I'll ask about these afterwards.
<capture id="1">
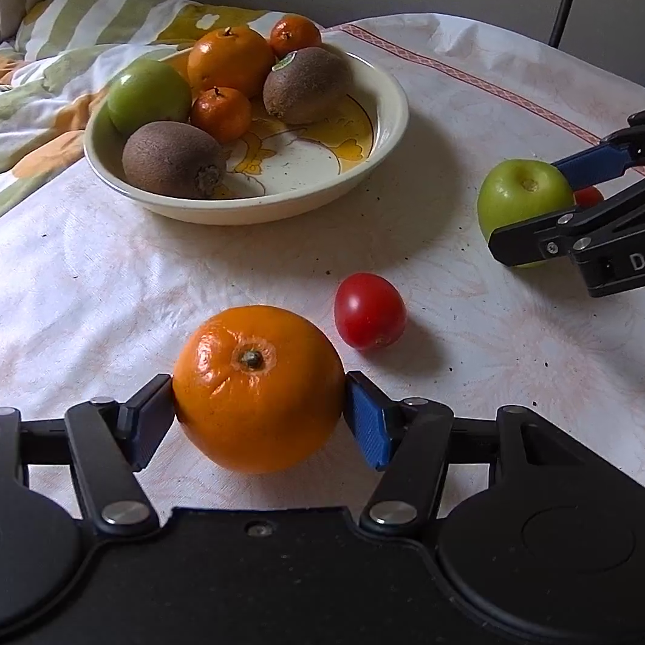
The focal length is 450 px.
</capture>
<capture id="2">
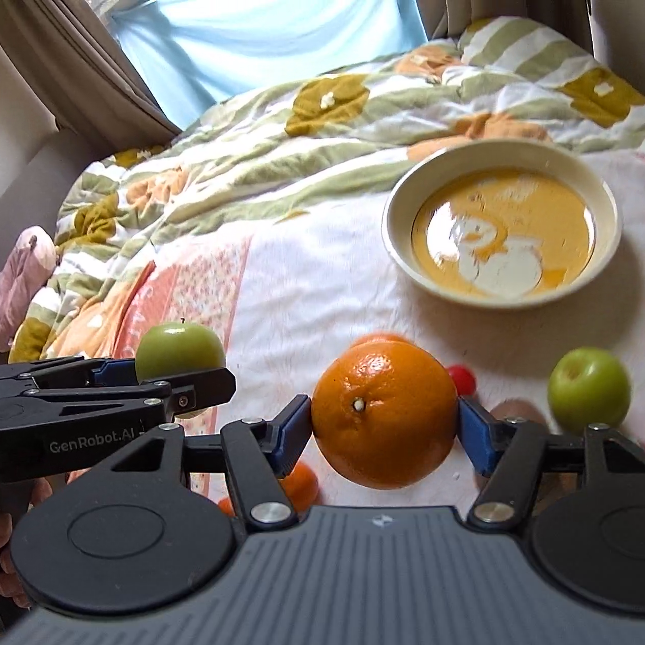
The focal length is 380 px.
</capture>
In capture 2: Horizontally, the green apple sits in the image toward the right.
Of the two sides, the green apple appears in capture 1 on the left.
